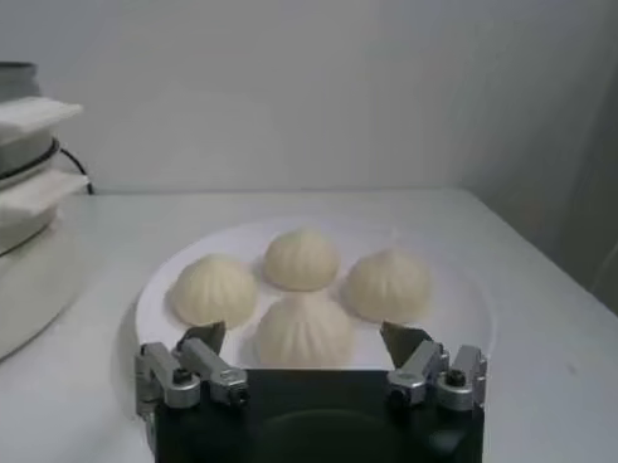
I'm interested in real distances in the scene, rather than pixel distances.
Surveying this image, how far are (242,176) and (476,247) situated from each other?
1.148 feet

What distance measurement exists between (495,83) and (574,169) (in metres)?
0.200

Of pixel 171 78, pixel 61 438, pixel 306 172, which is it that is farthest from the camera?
pixel 306 172

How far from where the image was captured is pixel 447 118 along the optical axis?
0.627 meters

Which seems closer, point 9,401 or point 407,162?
point 9,401

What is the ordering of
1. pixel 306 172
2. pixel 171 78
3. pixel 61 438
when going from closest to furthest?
pixel 61 438
pixel 171 78
pixel 306 172

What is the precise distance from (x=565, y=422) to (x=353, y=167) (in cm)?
44.0

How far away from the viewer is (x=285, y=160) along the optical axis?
0.636 metres

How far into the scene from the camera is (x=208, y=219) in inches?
22.28

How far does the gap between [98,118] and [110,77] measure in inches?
2.47

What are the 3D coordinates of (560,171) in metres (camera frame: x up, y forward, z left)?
(0.095, 0.674, -0.398)

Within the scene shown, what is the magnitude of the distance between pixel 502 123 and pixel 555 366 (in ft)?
1.357

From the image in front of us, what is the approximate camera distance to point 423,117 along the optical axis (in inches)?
24.54

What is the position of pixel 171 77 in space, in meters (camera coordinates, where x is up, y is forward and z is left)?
(0.220, 0.576, 0.196)

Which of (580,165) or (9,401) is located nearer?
(9,401)

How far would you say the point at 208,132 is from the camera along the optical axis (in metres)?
0.610

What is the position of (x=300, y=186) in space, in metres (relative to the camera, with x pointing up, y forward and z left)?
(0.071, 0.655, 0.015)

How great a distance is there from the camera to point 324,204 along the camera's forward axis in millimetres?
639

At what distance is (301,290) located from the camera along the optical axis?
386mm

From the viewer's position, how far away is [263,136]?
0.618m

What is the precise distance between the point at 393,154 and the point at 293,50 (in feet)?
0.697

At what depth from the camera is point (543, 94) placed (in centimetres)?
62.1
